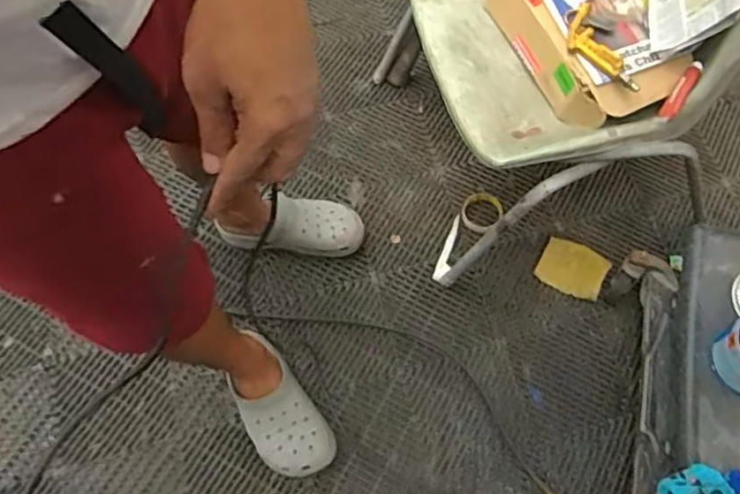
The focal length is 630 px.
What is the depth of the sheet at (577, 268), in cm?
129.7
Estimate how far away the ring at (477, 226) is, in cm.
132.8
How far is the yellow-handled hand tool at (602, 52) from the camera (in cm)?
101.4
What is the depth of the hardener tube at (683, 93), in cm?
101.6
